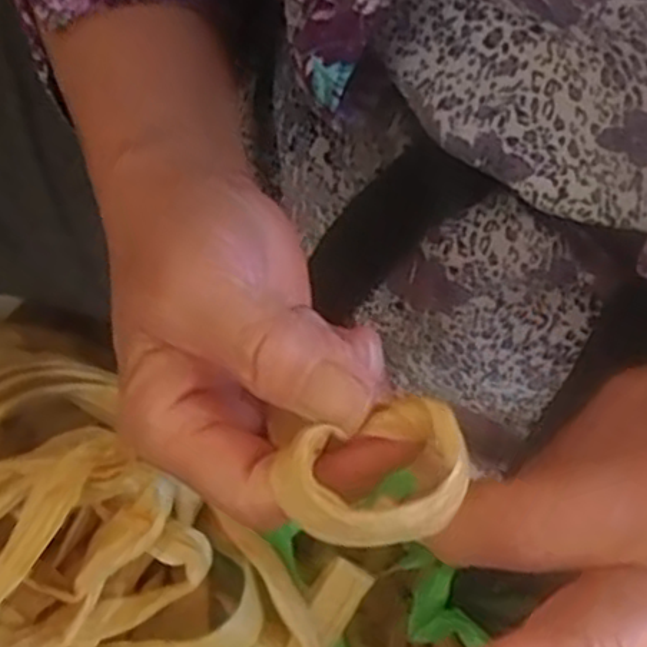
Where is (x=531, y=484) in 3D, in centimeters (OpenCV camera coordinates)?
(4.8, 3.7, 21.0)

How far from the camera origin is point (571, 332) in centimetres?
32.7

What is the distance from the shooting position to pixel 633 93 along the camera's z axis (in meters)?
0.282

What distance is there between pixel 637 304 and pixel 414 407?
0.135m

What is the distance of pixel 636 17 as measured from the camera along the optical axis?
0.254 m

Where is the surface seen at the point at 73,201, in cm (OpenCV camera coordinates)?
(-12.3, -5.9, 45.6)

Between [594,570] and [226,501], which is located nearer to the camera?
[594,570]

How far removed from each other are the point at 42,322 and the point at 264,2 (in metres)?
0.342

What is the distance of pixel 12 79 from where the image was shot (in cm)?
45.0

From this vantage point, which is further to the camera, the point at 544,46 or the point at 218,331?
the point at 544,46

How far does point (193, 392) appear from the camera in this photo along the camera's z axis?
240 millimetres

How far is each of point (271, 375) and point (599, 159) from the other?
135 millimetres

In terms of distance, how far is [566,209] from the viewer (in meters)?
0.291

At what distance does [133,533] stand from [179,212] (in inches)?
9.75

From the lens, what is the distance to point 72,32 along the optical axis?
0.307 m

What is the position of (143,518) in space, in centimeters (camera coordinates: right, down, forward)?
(-8.8, 9.6, 44.6)

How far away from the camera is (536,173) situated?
293 millimetres

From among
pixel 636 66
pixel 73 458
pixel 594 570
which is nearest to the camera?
pixel 594 570

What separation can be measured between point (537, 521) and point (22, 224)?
34.1cm

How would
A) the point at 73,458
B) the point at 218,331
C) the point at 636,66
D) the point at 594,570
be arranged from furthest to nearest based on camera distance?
the point at 73,458, the point at 636,66, the point at 218,331, the point at 594,570

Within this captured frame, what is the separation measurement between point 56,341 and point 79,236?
190 mm

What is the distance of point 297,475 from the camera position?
8.16 inches

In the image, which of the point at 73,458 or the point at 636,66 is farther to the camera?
the point at 73,458
